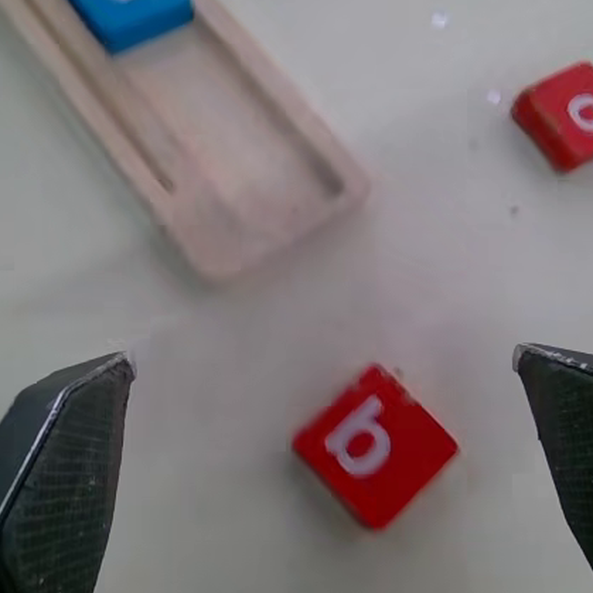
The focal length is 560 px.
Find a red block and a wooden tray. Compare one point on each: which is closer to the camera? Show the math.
Red block: at (375, 445), depth ~ 14.1 cm
Wooden tray: at (231, 160), depth ~ 17.8 cm
Comparison: 14.1 < 17.8
Closer: red block
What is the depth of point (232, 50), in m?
0.191
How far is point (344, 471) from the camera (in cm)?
13.9
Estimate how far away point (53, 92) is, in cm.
18.2
